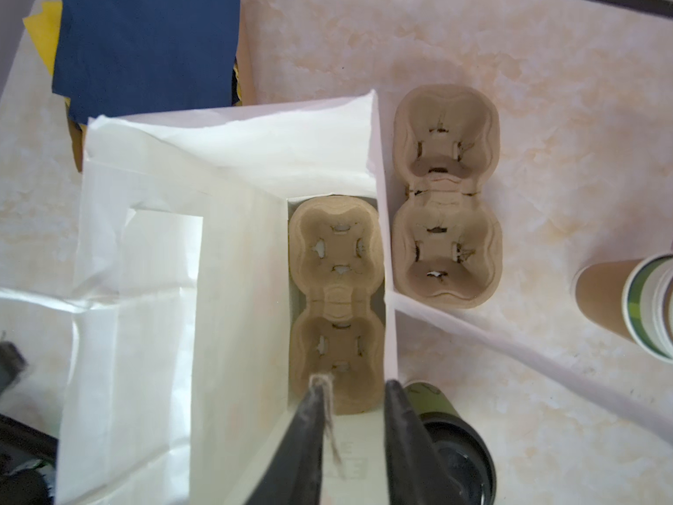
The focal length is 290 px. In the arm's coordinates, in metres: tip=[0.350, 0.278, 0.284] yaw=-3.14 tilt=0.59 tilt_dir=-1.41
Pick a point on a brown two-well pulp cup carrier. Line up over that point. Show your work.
Brown two-well pulp cup carrier: at (447, 228)
Going straight down, the gripper lands at: (371, 302)
Gap right in the image ~ 0.086 m
Gap up in the image ~ 0.077 m
Image right, in the arm's axes = (cos(yaw), sin(yaw)) = (cos(-3.14), sin(-3.14)) = (-1.000, -0.002)
Image up, in the arm's axes = (-sin(yaw), cos(yaw)) = (0.002, -1.000)
Move = gap right * image right + gap up * image up = 0.086 * (-1.000, -0.002) + 0.077 * (0.002, -1.000) = (-0.086, -0.077) m
Target = tip + move = (0.350, 0.278) + (-0.086, -0.077) = (0.264, 0.201) m
Length of the move = sqrt((-0.086)**2 + (-0.077)**2) = 0.115 m
Lined up before the move (within 0.02 m)? 0.115 >= 0.02, so no
